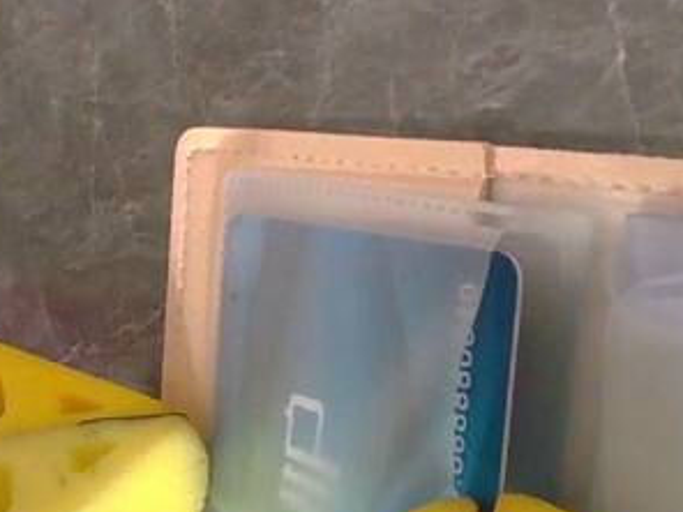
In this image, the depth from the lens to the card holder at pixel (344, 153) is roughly 4.7 inches.
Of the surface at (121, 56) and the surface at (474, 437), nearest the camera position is the surface at (474, 437).
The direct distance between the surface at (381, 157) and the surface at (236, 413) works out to 1.7 inches.
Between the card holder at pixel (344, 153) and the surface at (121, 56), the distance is 2.2 inches.
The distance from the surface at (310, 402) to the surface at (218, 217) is 1.3 inches.
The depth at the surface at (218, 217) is 5.4 inches.
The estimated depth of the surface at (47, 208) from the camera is 6.8 inches.
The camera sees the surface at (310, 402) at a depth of 4.7 inches.
